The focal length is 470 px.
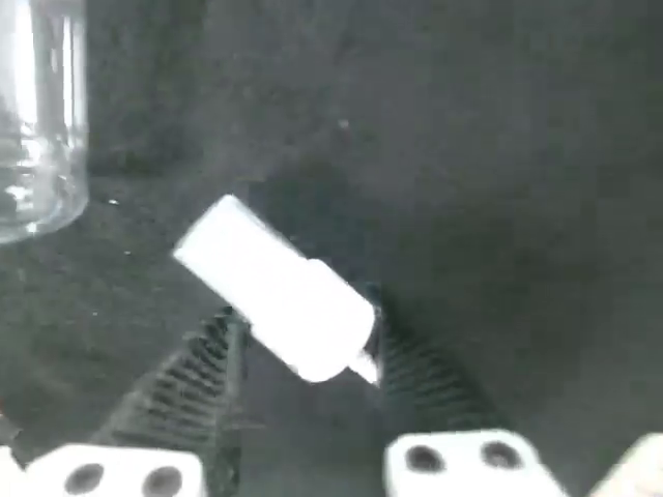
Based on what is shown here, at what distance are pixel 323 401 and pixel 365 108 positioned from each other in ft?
0.327

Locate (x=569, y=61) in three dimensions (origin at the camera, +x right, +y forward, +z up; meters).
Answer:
(0.057, 0.110, 0.042)

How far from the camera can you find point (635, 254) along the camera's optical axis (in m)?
0.132

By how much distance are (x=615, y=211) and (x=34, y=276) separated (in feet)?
0.544

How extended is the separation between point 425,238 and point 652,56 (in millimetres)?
68

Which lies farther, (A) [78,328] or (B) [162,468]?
(A) [78,328]

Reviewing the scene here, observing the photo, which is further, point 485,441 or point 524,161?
point 524,161

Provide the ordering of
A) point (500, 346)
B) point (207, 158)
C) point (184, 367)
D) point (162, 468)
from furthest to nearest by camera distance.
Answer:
point (500, 346) > point (207, 158) > point (184, 367) > point (162, 468)

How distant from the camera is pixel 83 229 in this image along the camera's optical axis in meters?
0.133

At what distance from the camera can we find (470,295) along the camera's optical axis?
0.459ft

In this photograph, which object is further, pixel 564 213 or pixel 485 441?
pixel 564 213

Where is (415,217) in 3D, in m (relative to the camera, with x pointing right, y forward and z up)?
(0.025, 0.129, 0.007)

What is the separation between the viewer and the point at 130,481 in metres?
0.072

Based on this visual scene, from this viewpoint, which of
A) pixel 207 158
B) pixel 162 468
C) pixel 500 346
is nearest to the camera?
pixel 162 468

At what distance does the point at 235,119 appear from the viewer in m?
0.119

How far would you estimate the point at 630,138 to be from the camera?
0.387 ft

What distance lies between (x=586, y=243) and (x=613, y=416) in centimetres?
6.8

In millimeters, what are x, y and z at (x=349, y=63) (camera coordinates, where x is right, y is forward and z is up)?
(6, 112, 43)

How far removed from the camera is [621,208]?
4.98 inches

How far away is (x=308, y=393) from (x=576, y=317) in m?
0.089

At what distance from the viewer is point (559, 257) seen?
0.133m

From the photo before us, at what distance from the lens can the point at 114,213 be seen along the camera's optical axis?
13.2 centimetres
